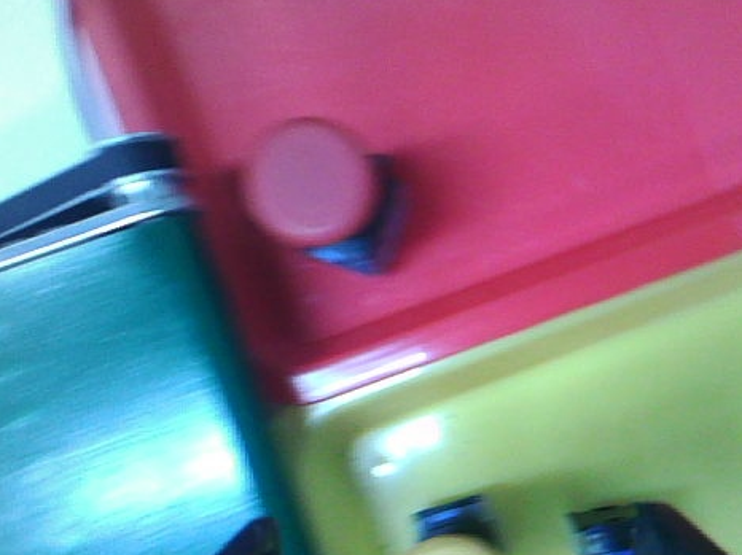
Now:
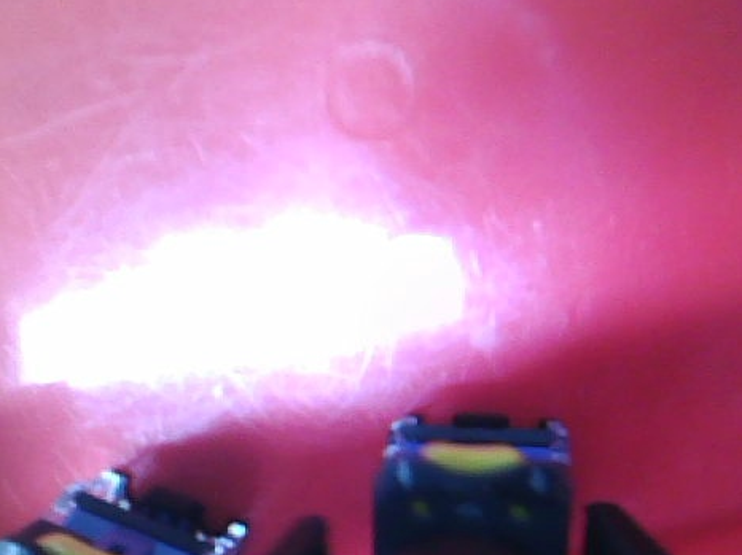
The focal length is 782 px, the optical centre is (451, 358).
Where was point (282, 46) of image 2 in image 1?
out of view
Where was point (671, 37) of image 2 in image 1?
out of view
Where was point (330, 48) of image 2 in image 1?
out of view
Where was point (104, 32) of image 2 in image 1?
out of view
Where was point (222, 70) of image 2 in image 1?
out of view
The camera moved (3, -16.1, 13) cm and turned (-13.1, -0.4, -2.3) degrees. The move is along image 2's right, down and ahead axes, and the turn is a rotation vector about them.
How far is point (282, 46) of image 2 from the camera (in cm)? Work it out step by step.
Match in image 1: out of view, so can't triangulate
Depth ≈ 13.4 cm
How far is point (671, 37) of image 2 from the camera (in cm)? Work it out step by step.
Match in image 1: out of view, so can't triangulate
Depth ≈ 13.0 cm
